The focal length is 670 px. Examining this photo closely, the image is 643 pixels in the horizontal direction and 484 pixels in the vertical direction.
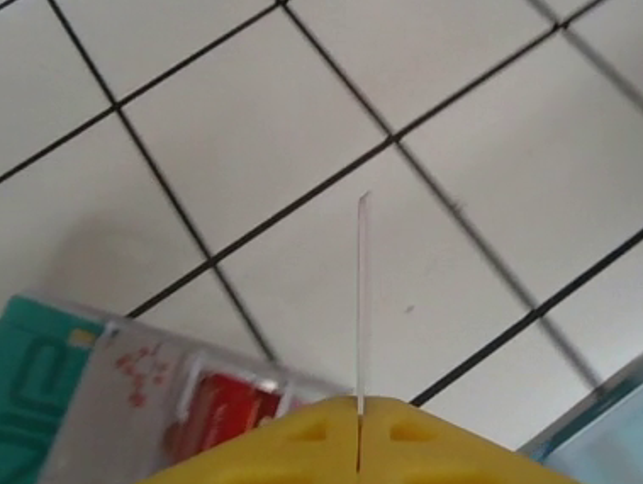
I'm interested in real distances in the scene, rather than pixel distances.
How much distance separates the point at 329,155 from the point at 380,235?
1.80 inches

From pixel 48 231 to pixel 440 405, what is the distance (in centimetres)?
19.5

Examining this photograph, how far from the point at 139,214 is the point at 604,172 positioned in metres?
0.21

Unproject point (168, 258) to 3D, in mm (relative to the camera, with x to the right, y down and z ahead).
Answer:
(-68, 7, 306)

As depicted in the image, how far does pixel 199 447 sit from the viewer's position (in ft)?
0.76

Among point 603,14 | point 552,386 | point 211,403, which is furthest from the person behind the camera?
point 603,14

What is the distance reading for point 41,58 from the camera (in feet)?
1.16

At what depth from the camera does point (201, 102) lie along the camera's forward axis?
0.33 meters

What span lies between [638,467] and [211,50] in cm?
26.5

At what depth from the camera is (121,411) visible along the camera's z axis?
230mm

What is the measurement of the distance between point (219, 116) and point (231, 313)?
3.82 inches

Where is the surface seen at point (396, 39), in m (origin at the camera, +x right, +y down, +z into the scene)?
(0.037, -0.100, 0.323)

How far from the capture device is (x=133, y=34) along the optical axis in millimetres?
349

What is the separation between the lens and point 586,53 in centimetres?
30.6

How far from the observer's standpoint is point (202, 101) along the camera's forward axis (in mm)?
329

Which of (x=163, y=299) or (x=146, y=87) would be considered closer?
(x=163, y=299)

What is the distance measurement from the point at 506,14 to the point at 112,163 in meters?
0.20

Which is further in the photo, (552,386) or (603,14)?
(603,14)

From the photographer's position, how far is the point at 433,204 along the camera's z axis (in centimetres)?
29.4

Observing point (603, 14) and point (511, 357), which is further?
point (603, 14)

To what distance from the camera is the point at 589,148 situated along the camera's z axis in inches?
11.45

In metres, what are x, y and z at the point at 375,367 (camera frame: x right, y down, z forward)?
(0.022, 0.051, 0.277)

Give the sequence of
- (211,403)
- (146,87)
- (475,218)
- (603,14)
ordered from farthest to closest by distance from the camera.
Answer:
(146,87), (603,14), (475,218), (211,403)
